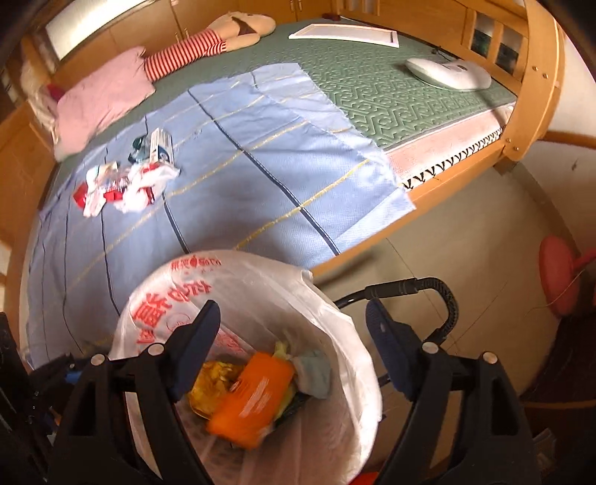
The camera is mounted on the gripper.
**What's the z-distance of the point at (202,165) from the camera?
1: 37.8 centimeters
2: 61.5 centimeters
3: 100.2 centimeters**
1

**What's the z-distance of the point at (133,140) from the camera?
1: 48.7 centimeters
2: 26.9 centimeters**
1

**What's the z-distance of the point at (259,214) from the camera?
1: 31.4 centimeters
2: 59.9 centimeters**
1

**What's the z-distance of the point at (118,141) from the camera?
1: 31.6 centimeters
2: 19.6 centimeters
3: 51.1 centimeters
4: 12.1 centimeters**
3

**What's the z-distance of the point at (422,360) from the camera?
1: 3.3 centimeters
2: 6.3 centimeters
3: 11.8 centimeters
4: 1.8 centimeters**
2

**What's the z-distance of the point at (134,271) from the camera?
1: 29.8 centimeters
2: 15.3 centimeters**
1

